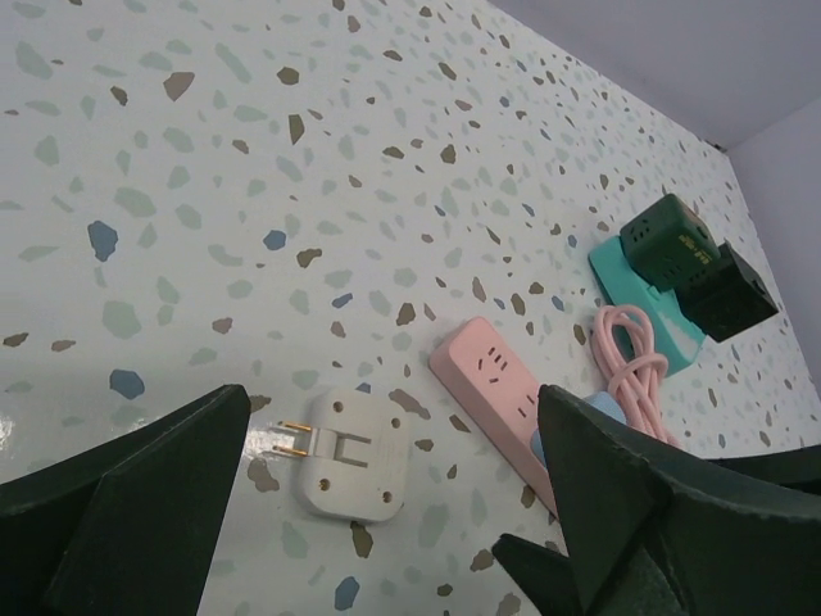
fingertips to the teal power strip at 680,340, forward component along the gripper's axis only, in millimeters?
184 mm
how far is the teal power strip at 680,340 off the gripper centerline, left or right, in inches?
9 in right
